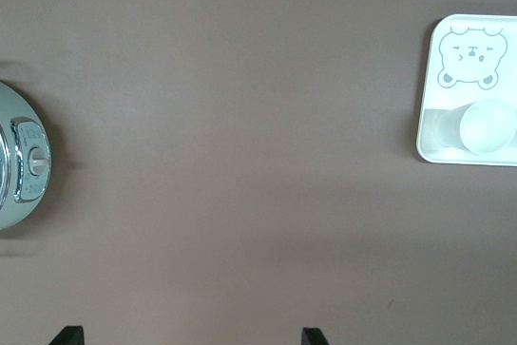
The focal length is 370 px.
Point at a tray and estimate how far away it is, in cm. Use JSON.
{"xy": [430, 101], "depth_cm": 57.7}
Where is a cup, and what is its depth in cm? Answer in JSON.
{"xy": [488, 127], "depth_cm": 51.6}
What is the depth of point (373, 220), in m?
0.618
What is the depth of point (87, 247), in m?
0.638
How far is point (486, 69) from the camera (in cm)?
56.7
